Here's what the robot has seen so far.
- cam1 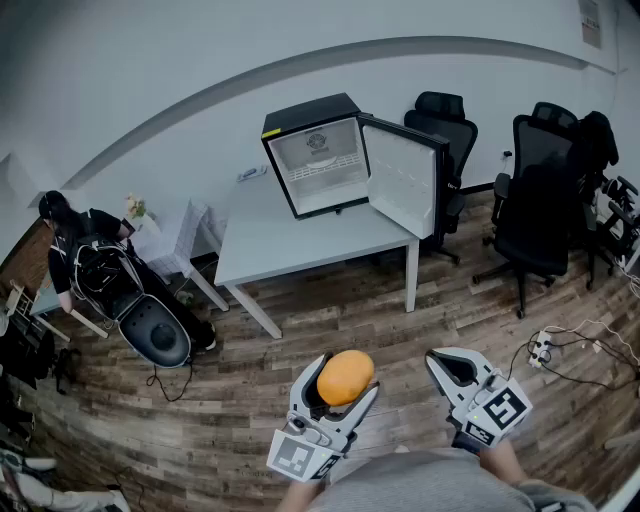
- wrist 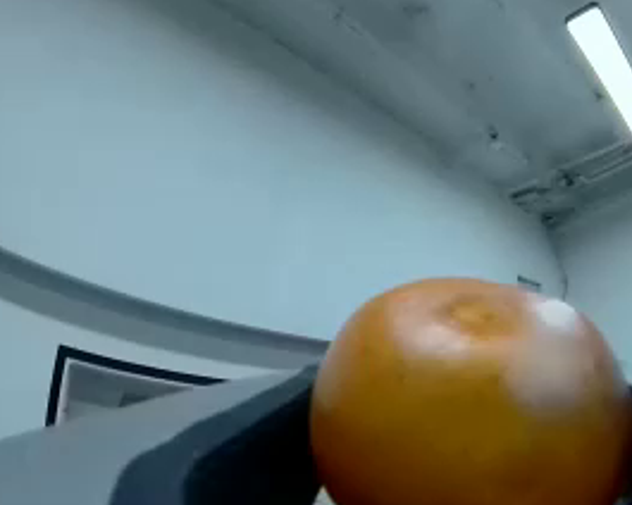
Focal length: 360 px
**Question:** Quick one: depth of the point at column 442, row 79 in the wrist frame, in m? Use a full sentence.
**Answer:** The range from the camera to the point at column 442, row 79 in the wrist frame is 2.12 metres.

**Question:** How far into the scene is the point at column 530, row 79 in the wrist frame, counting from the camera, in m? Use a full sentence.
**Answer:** The camera is separated from the point at column 530, row 79 in the wrist frame by 2.04 metres.

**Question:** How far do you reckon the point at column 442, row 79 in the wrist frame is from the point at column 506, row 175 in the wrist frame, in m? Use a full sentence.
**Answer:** The 3D distance between the point at column 442, row 79 in the wrist frame and the point at column 506, row 175 in the wrist frame comes to 1.16 metres.

